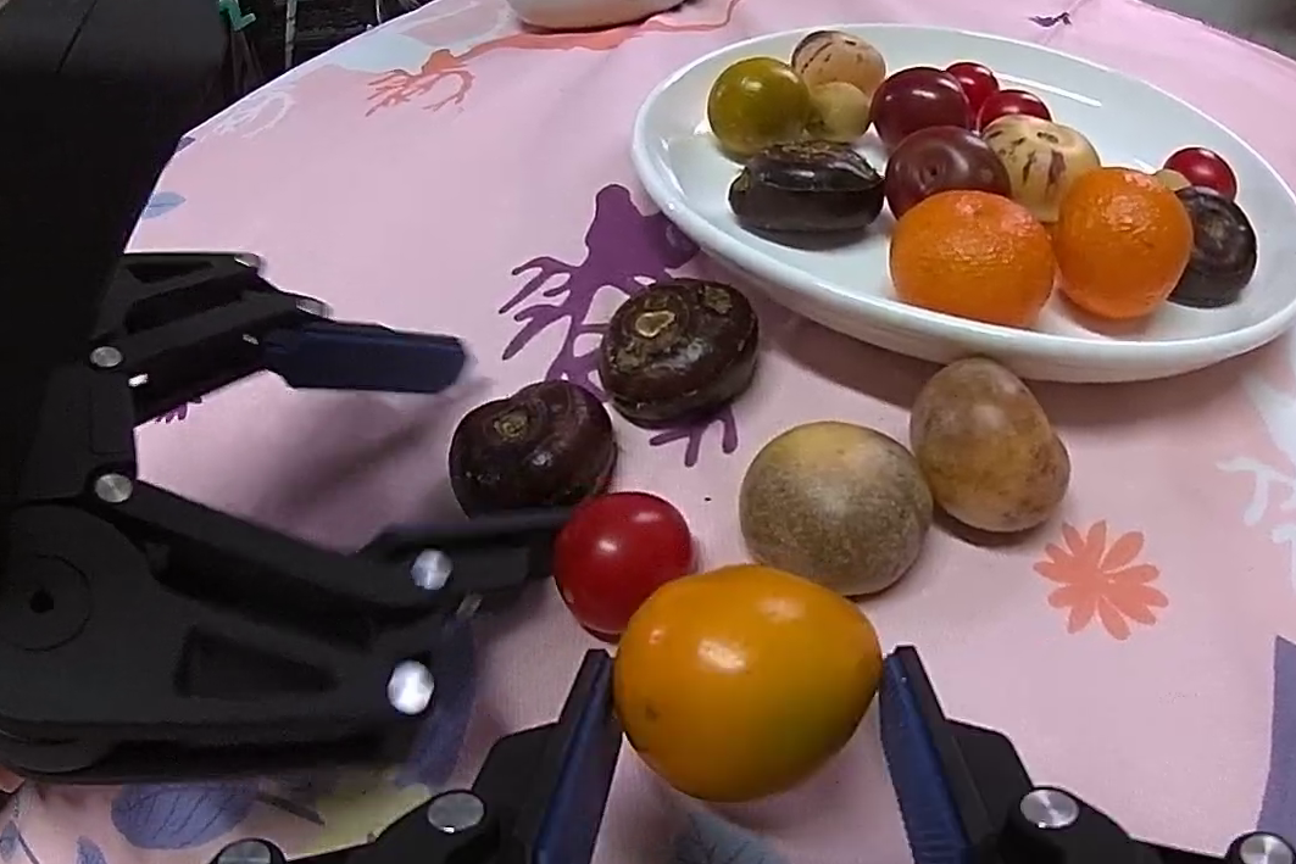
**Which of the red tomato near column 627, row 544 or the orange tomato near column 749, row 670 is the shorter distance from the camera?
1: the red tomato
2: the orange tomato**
2: the orange tomato

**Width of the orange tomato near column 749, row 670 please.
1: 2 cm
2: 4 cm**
2: 4 cm

